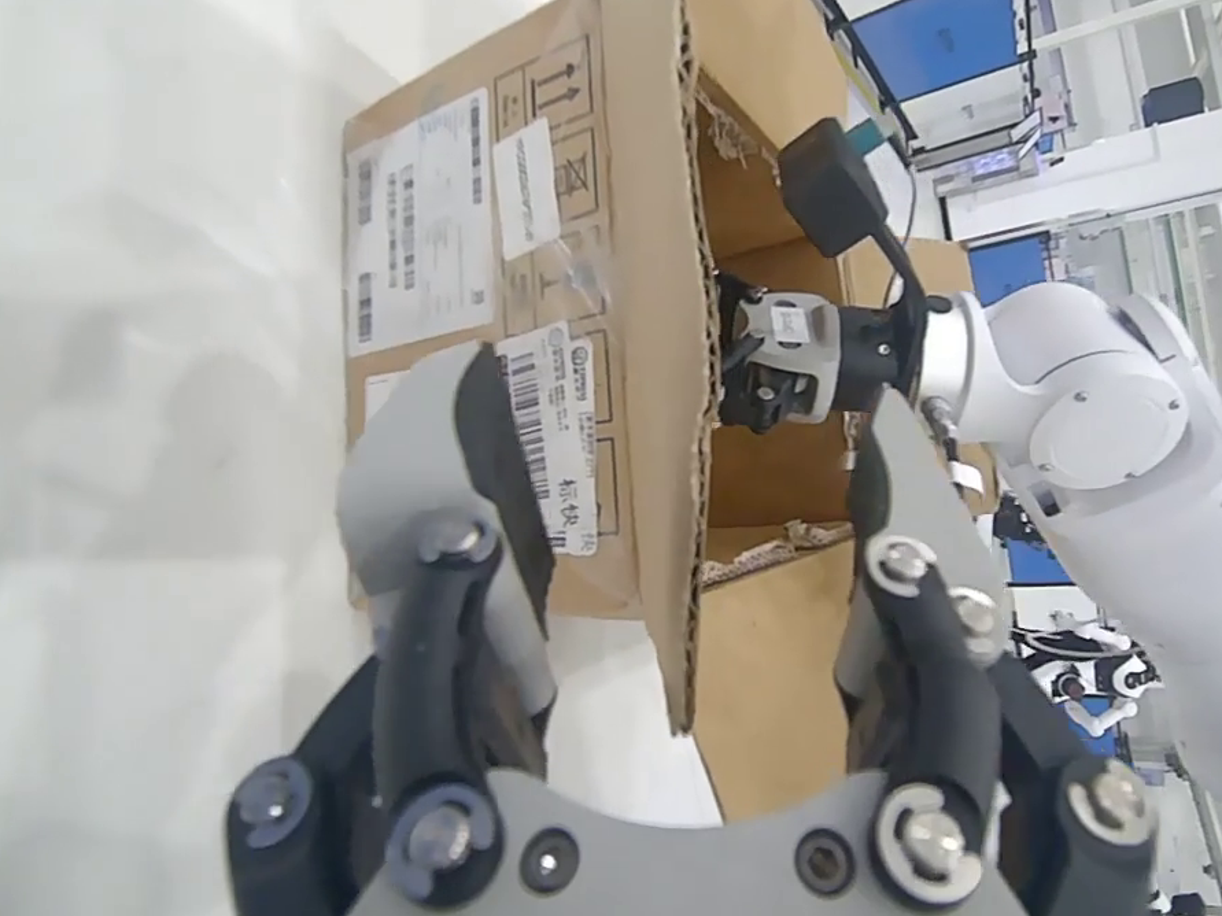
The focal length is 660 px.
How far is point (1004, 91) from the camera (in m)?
5.078
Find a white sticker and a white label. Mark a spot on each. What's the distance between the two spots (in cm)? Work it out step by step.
White sticker: pixel (420, 191), depth ≈ 27.6 cm
White label: pixel (524, 157), depth ≈ 24.3 cm
Difference across the image ≈ 5.3 cm
Depth difference = 27.6 - 24.3 = 3.3 cm
Total distance = √(difference across the image² + depth difference²) = √(5.3² + 3.3²) = 6.2 cm
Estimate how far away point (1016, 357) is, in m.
0.322
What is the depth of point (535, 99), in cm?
24.2
